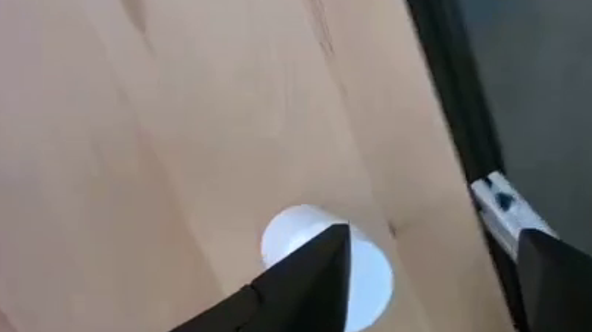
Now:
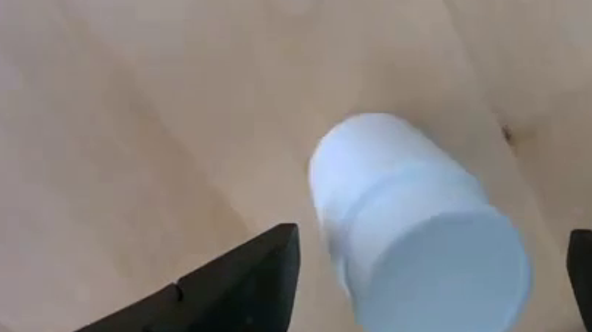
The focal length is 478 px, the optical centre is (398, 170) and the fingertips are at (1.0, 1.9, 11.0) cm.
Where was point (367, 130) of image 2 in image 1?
[306, 214]
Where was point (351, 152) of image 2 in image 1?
[298, 225]
